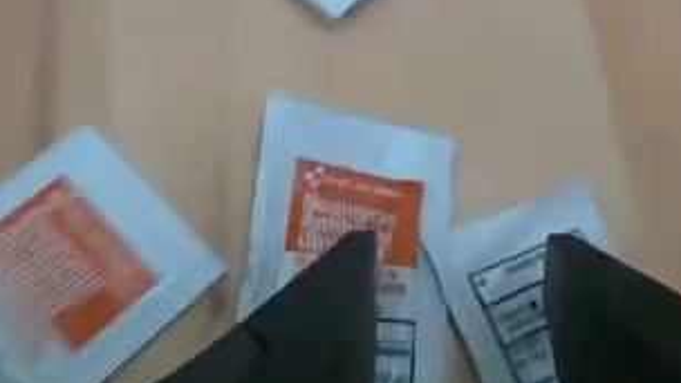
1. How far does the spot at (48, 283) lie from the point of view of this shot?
10.7 cm
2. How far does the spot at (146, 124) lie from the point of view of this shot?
11.6 cm
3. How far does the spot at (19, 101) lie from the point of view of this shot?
11.4 cm
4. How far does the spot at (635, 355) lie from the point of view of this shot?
7.5 cm
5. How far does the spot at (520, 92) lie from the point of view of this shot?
12.9 cm
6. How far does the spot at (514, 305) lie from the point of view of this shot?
11.6 cm
